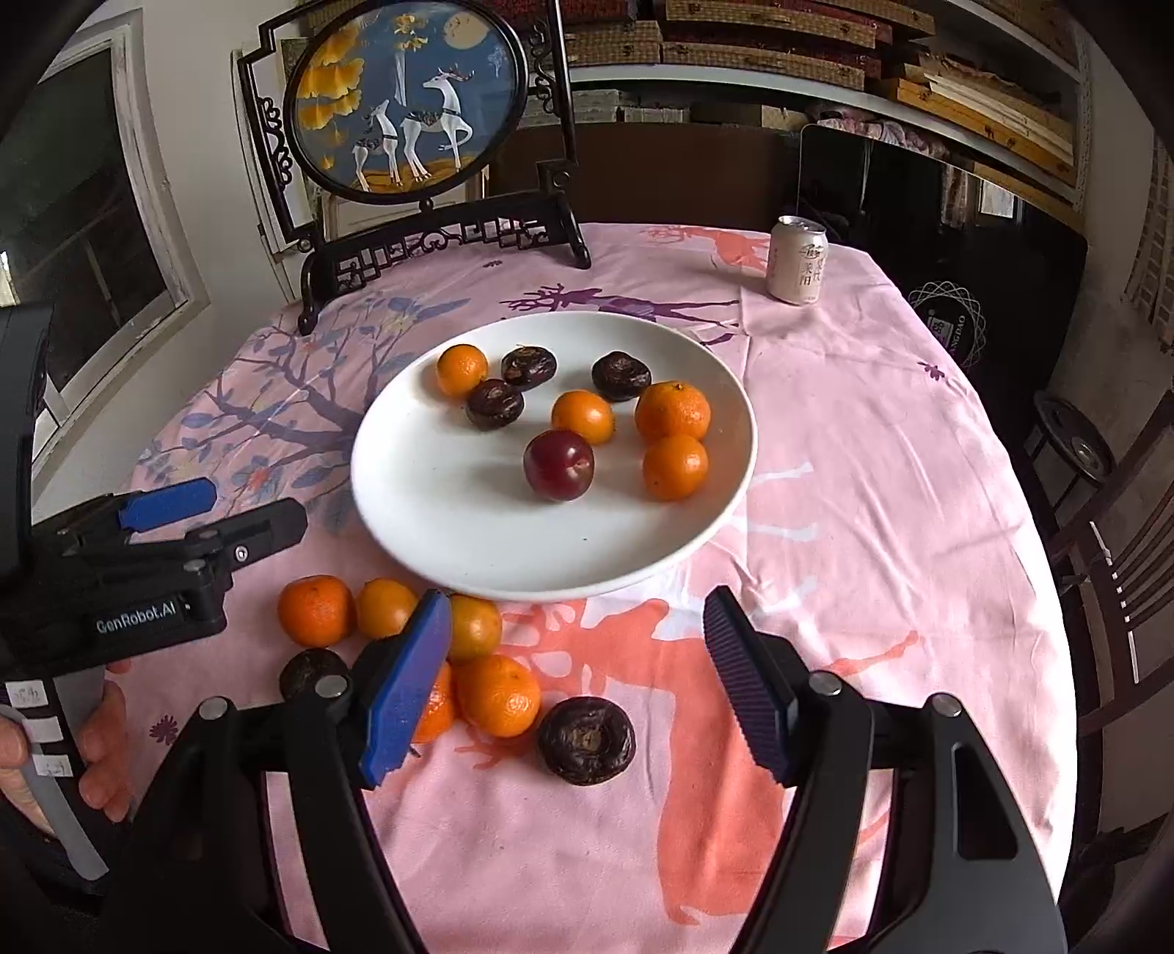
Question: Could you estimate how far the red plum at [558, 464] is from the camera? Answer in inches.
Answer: I'd say 9.5 inches.

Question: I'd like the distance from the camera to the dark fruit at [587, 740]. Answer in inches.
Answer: I'd say 6.4 inches.

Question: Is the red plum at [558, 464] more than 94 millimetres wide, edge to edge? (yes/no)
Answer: no

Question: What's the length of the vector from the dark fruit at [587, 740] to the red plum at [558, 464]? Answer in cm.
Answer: About 14.0 centimetres apart.

